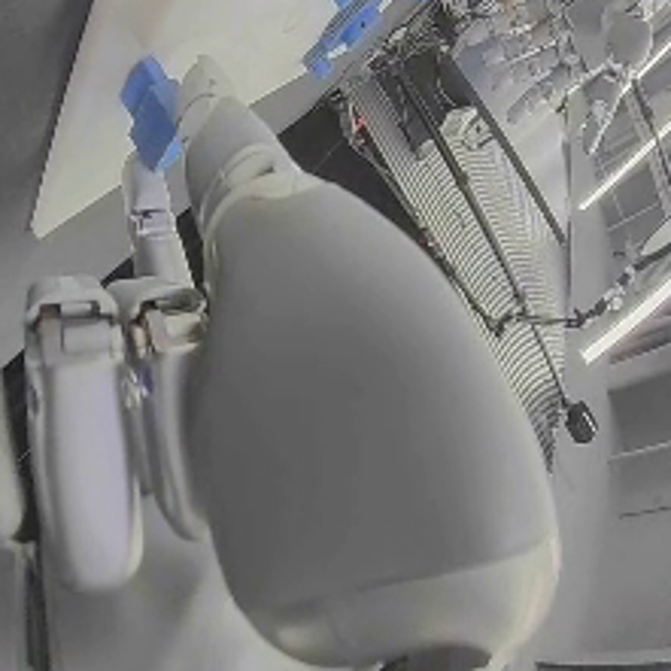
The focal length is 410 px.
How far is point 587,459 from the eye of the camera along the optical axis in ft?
7.997

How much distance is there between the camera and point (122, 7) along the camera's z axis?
0.074m

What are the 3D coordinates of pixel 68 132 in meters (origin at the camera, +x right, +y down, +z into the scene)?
(-0.087, -0.052, 0.107)

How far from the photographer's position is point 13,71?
70 millimetres

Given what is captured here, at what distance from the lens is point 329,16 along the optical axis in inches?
9.34

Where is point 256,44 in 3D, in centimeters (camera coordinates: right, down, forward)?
(-3.7, -11.8, 18.1)

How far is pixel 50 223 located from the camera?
0.499 feet

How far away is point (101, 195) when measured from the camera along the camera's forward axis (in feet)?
0.604

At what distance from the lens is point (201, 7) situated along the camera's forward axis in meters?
0.086

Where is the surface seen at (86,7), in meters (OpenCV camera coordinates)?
(-0.062, -0.066, 0.076)

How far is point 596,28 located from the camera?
325 mm

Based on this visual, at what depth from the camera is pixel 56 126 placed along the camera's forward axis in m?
0.107
